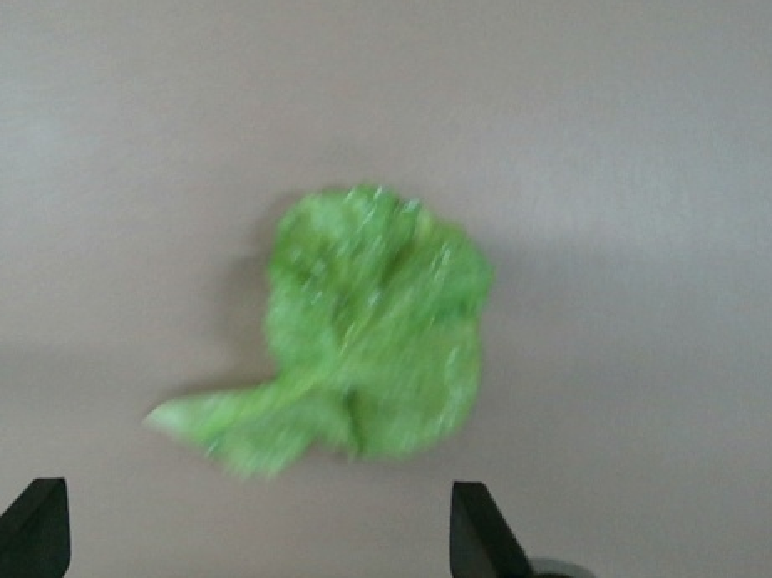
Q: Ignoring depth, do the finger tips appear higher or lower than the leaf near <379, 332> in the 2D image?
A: lower
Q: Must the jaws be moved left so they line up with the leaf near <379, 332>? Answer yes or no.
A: no
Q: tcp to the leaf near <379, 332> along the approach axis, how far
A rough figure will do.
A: ~0.14m
